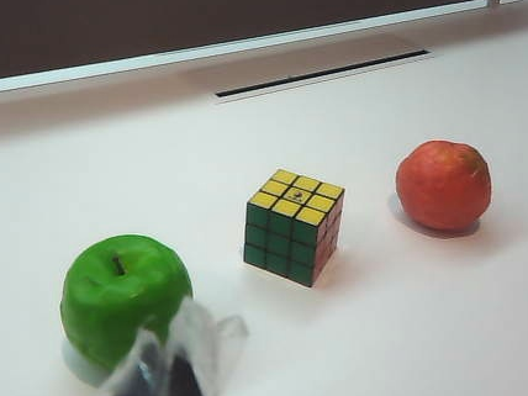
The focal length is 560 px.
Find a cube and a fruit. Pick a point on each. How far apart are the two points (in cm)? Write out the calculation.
Cube: pixel (294, 214), depth ≈ 40.2 cm
Fruit: pixel (444, 186), depth ≈ 44.7 cm
Gap in the image plane ≈ 12.7 cm
Depth gap = 44.7 - 40.2 = 4.5 cm
Straight-line distance = √(gap in the image plane² + depth gap²) = √(12.7² + 4.5²) = 13.5 cm
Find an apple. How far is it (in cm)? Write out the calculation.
Position in the image: (126, 285)
Opposite edges: (64, 327), (183, 264)
Size in the image = √((183 - 64)² + (327 - 264)²) = 135 px
Real size ≈ 7.7 cm
Distance = focal length × real size / size in the image = 560 × 7.7 / 135 = 31.9 cm
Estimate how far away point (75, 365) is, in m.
0.356
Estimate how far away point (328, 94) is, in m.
0.723
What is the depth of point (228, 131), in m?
0.633
